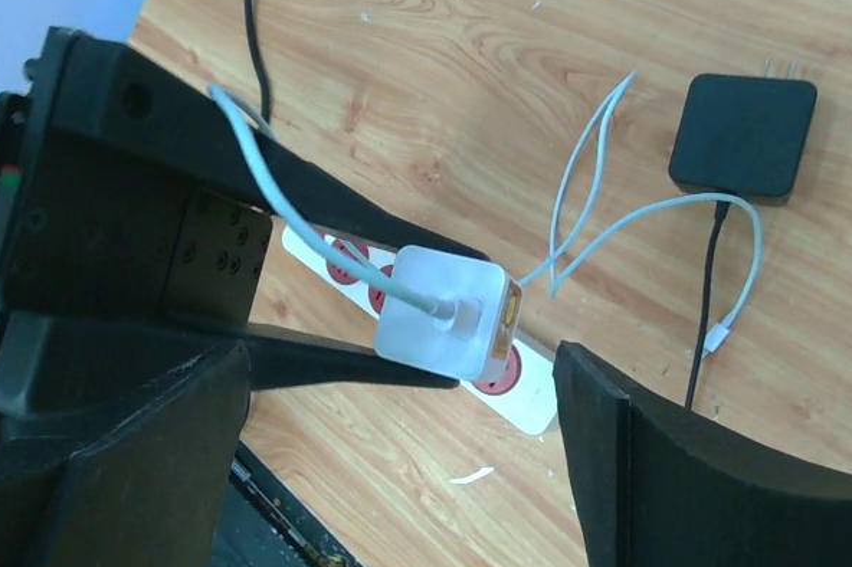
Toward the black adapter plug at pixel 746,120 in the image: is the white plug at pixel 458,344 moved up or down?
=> up
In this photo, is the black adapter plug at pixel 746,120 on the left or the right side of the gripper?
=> right
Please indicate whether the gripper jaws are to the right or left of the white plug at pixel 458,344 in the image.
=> left
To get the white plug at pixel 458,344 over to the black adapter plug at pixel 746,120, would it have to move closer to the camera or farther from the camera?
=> farther
